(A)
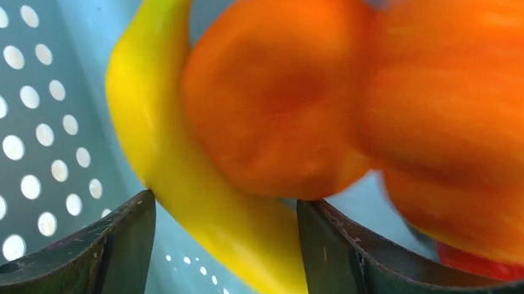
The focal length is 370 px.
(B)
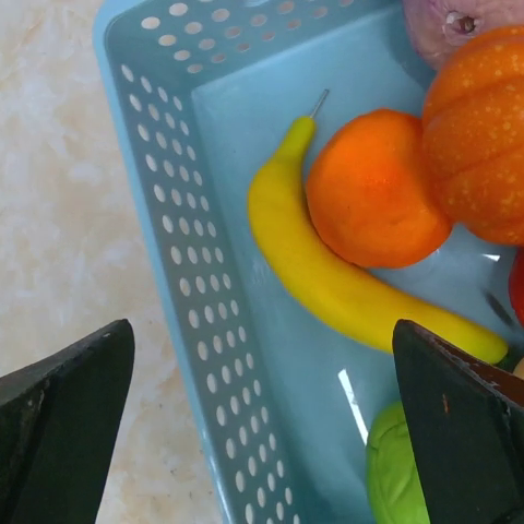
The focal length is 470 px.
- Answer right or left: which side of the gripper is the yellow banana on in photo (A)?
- Left.
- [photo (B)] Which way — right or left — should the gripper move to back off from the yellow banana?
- Left.
